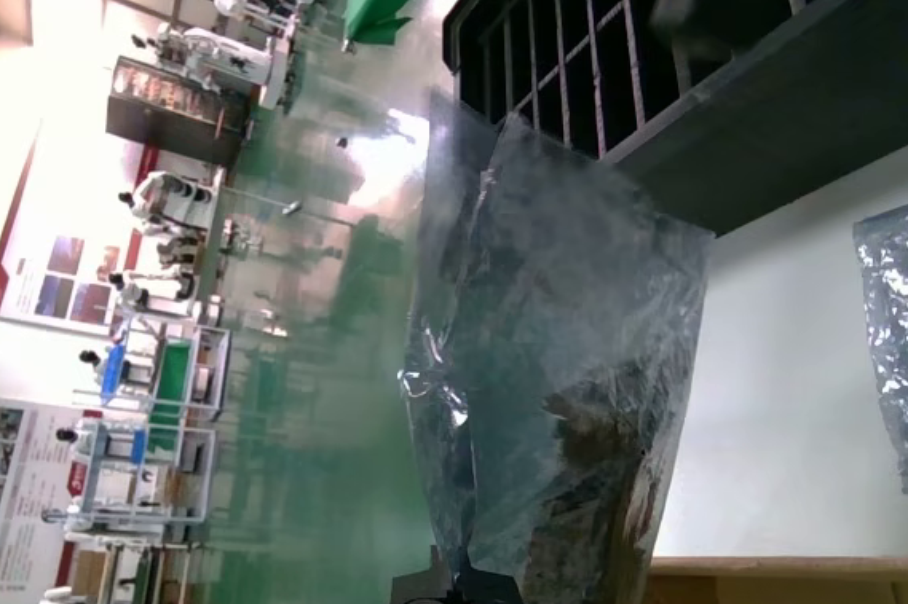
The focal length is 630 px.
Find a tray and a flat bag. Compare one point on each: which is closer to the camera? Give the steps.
Tray: at (685, 70), depth ≈ 42.8 cm
Flat bag: at (900, 343), depth ≈ 35.5 cm
Comparison: 35.5 < 42.8
Answer: flat bag
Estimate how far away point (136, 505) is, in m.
6.081
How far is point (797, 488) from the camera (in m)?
0.419
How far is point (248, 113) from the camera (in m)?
7.050
